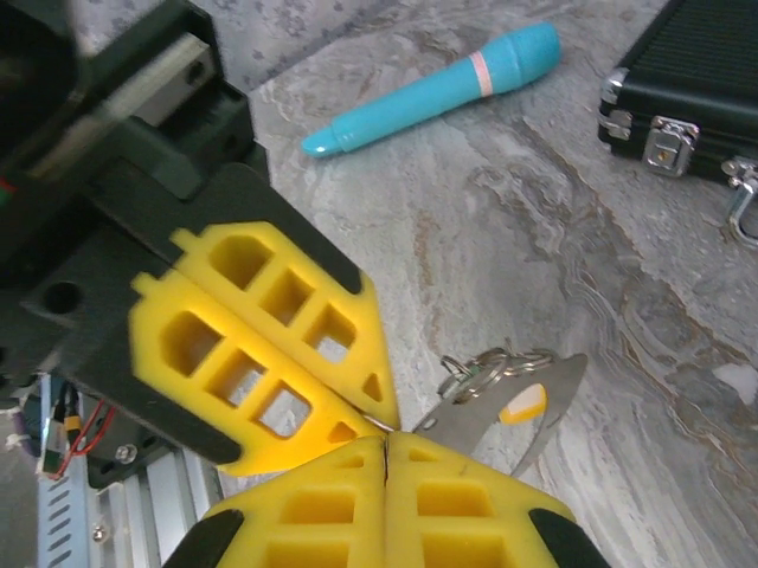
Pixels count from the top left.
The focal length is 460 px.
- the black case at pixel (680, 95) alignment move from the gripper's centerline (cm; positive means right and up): 17.7, 5.8
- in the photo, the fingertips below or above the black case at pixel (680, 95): below
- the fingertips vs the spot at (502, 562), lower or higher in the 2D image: higher
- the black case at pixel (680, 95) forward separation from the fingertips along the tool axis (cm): 22.3
